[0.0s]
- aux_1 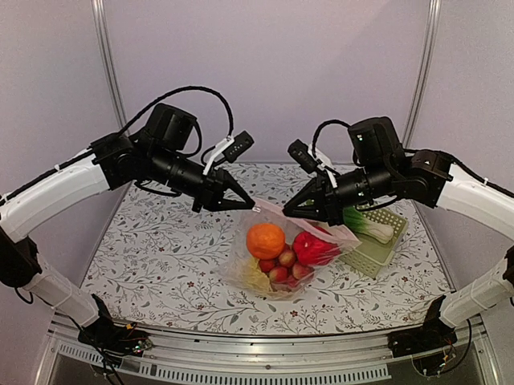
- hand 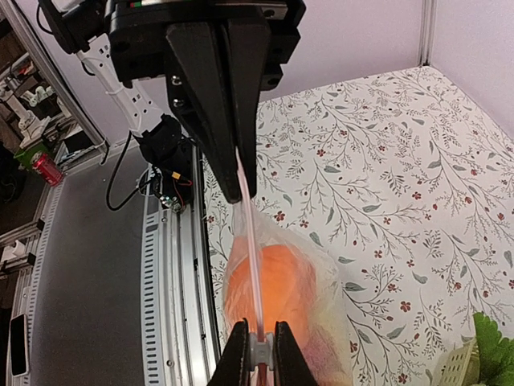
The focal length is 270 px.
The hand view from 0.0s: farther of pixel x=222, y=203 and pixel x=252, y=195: pixel x=222, y=203
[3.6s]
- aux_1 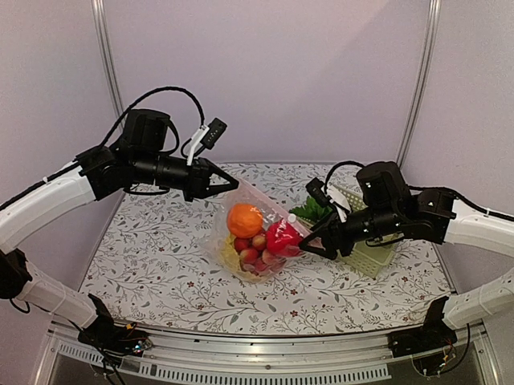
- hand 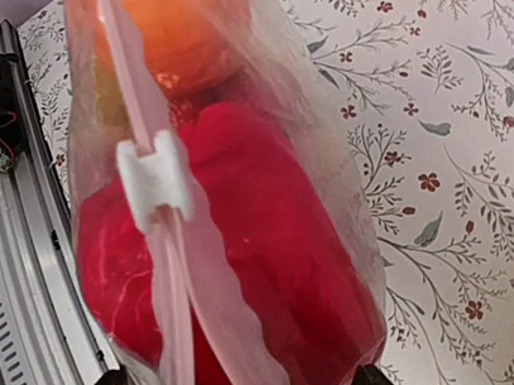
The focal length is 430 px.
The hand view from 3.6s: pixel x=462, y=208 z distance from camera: 11.9 in
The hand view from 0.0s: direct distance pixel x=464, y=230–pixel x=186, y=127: 18.0 in
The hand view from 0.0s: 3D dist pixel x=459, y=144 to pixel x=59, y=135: 55.9 in
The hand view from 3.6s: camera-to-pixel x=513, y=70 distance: 13.2 in
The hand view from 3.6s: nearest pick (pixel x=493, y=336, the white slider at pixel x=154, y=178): the white slider at pixel x=154, y=178
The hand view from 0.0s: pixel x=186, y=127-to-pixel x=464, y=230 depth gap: 8.8 in
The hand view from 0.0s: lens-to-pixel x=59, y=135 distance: 38.9 in
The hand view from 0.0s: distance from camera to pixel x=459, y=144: 18.4 in
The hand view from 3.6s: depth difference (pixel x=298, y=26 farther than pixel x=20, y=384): 3.4 in
